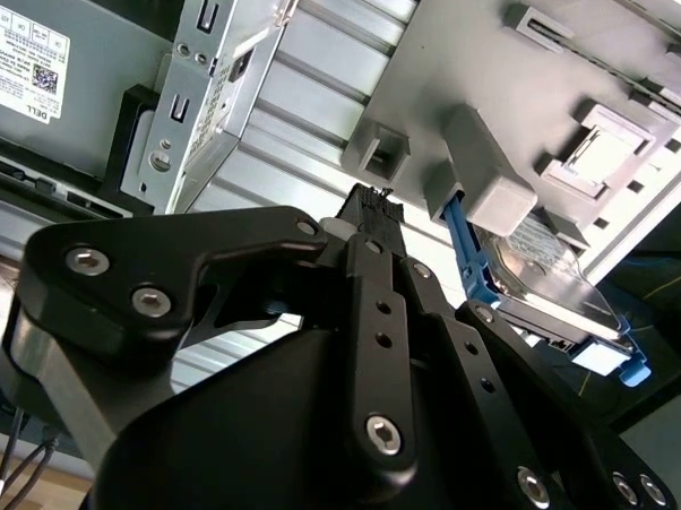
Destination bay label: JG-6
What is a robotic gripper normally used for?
Grasping and moving objects
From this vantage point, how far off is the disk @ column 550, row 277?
about 10.9 inches
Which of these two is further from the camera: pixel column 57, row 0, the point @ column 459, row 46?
the point @ column 459, row 46
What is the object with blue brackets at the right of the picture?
A hard disk drive
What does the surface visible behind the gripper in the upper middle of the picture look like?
Ribbed, silver-coloured metal
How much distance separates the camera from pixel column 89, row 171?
about 8.3 inches
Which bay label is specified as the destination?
The specified destination bay label is JG-6.
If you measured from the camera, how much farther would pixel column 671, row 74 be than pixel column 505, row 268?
about 2.0 inches
